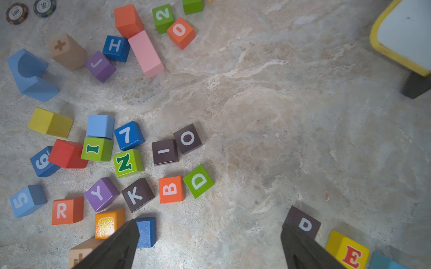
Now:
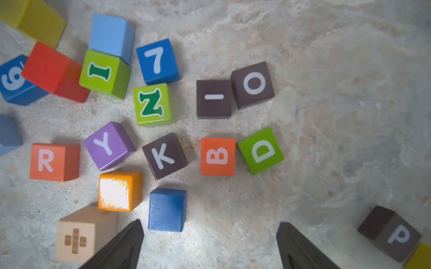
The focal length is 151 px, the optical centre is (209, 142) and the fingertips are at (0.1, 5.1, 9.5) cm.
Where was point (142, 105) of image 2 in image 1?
[119, 164]
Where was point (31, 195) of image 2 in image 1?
[52, 237]
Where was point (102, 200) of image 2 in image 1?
[97, 232]
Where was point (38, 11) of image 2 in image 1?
[57, 121]
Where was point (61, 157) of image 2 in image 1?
[71, 206]
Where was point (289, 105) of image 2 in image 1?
[217, 145]
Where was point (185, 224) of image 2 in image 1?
[157, 242]
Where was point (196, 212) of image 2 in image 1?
[164, 231]
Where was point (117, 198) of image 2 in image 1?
[107, 229]
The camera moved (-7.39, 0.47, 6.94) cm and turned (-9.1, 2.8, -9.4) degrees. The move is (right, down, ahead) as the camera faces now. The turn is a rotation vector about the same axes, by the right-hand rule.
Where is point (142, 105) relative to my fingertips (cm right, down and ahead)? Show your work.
Same point in image 1: (119, 164)
Lens distortion: small
With the camera's turn undone = (119, 164) rotated by (9.1, -2.8, 9.4) degrees = (108, 124)
Disparity in x = 108 - 142 = -34 px
Pixels from centre = 108 - 209 = -101 px
Depth = (focal length × move right - pixels from centre × move ahead) / disparity = (151 × (-7.39) - (-101) × 6.94) / (-34) = (-1115.89 - (-700.94)) / (-34) = -414.95 / (-34) = 12.2 cm
Right of the camera = (x - centre x) × depth / focal length = (142 - 209) × 12.2 / 151 = -5.4 cm
Down from the camera = (y - centre y) × depth / focal length = (105 - 142) × 12.2 / 151 = -3.0 cm
Offset = (right, down, depth) - fingertips = (-5.4, -3.0, 12.2) - (0.1, 5.1, 9.5) = (-5.5, -8.1, 2.7) cm
Between the fingers? no
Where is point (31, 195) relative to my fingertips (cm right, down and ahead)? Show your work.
Same point in image 1: (52, 237)
Lens distortion: small, but non-square pixels can throw off triangulation
Estimated depth ≈ 14.8 cm
Right of the camera ≈ -17.4 cm
Down from the camera ≈ 4.8 cm
Offset = (right, down, depth) - fingertips = (-17.4, 4.8, 14.8) - (0.1, 5.1, 9.5) = (-17.5, -0.3, 5.3) cm
Between the fingers? no
